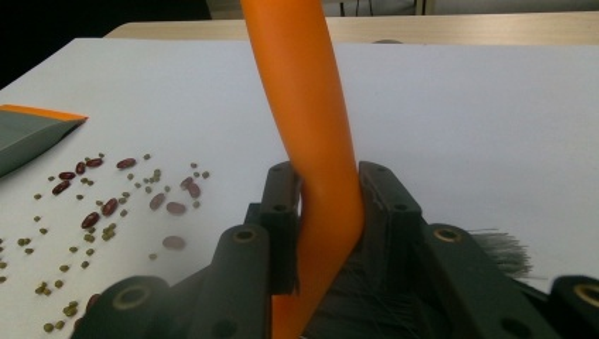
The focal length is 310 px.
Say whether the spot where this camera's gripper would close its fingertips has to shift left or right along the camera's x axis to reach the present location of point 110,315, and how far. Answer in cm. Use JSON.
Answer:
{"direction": "left", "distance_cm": 4.0}

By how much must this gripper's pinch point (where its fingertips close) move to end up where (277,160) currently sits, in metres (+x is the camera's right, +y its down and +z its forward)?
(-0.026, -0.013, 0.134)

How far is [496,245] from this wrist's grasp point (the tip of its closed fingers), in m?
0.12

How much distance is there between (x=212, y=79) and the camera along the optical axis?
35.0 centimetres

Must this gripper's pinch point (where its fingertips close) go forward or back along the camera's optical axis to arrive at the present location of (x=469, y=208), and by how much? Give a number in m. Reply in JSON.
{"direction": "forward", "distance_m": 0.074}

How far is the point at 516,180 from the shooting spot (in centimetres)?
19.1

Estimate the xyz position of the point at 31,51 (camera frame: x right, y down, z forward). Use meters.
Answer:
(-0.690, -0.303, 0.788)

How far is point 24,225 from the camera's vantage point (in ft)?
0.85

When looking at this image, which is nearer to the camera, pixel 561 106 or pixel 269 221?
pixel 269 221

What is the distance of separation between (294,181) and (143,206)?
201 millimetres

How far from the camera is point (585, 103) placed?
217mm

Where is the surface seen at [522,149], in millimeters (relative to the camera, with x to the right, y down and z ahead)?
(150, -13, 205)

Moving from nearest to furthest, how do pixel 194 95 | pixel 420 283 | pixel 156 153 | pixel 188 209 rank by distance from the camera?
1. pixel 420 283
2. pixel 188 209
3. pixel 156 153
4. pixel 194 95

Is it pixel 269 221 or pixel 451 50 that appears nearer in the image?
pixel 269 221

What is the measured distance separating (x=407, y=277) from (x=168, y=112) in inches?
12.33

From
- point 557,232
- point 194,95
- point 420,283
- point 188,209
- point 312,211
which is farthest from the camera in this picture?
point 194,95

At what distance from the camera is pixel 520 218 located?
176 millimetres

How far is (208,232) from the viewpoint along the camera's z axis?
21.5 cm

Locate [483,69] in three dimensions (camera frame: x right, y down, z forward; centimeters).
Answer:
(16.0, -8.5, 26.3)

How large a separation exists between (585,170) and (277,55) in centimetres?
21.2

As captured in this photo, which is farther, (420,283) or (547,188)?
(547,188)

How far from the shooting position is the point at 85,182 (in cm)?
27.9

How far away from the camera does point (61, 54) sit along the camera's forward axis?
0.51 m

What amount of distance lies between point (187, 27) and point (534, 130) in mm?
510

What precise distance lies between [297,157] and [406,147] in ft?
0.54

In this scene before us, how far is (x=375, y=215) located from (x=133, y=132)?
0.31 m

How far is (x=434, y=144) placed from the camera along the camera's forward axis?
0.22m
